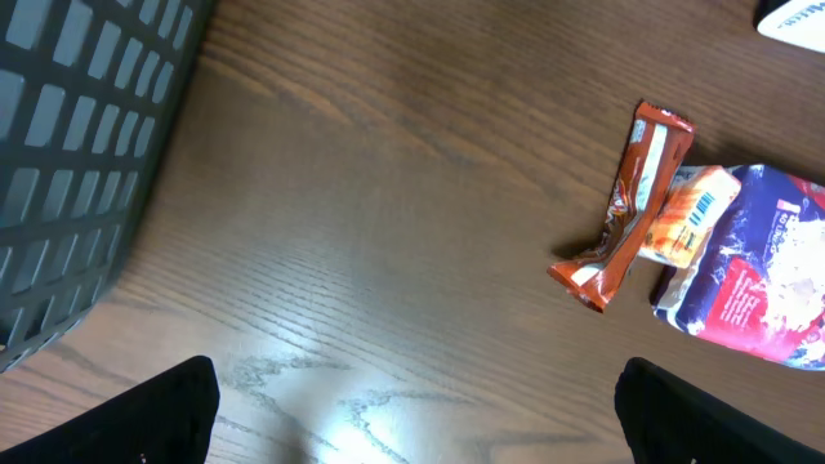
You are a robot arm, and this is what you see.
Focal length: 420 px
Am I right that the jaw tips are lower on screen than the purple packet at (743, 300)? yes
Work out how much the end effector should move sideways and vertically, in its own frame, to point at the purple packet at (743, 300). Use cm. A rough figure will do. right 24 and down 10
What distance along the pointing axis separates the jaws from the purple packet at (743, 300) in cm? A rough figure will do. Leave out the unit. 18
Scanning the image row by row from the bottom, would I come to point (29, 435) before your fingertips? yes
